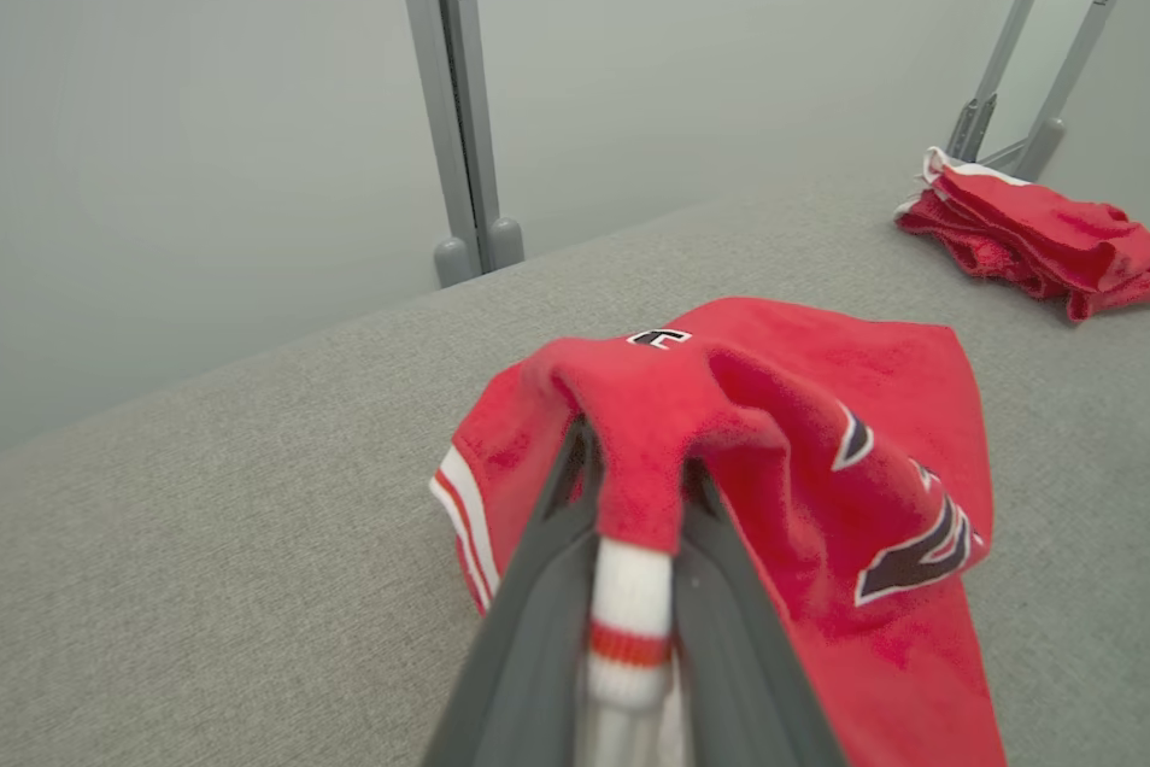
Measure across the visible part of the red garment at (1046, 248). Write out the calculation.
True span ~ 6.9 cm
Endpoints: (1027, 292), (1068, 199)
Span in pixels = sqrt((1068 - 1027)**2 + (292 - 199)**2) = 102 px
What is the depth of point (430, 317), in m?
0.37
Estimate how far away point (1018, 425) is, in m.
0.31
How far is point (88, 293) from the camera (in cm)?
46.2
